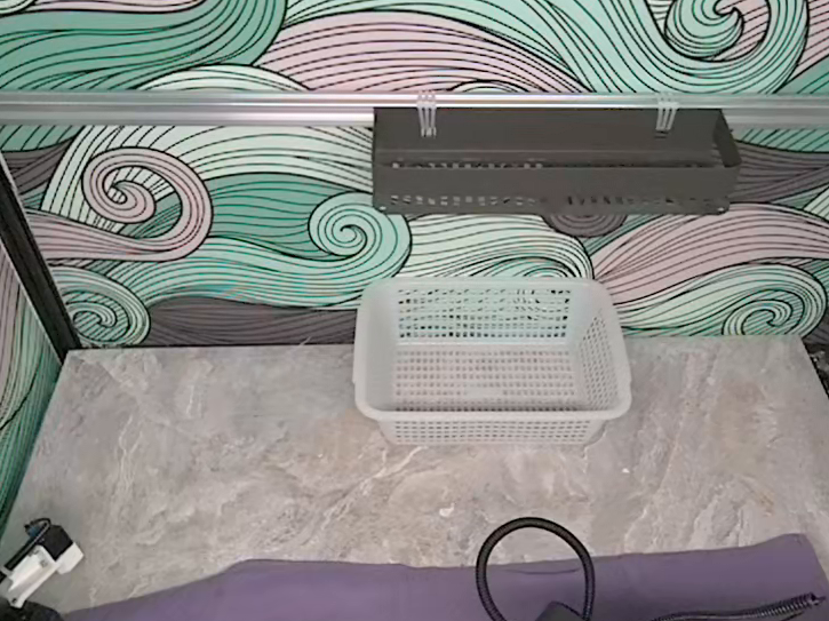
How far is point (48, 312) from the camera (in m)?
1.194
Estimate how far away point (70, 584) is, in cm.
98.2
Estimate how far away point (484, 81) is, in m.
0.961
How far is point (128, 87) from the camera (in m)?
0.964
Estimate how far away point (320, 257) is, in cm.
116.5
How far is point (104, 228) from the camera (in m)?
1.120
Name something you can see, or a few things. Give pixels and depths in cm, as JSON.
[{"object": "white perforated plastic basket", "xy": [435, 360], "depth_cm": 121.9}]
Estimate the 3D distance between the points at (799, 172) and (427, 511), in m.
0.642
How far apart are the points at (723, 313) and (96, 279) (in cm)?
92.0
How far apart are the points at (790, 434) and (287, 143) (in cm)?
77.5
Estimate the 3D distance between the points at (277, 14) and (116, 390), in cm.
56.9
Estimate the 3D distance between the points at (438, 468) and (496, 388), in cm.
16.6
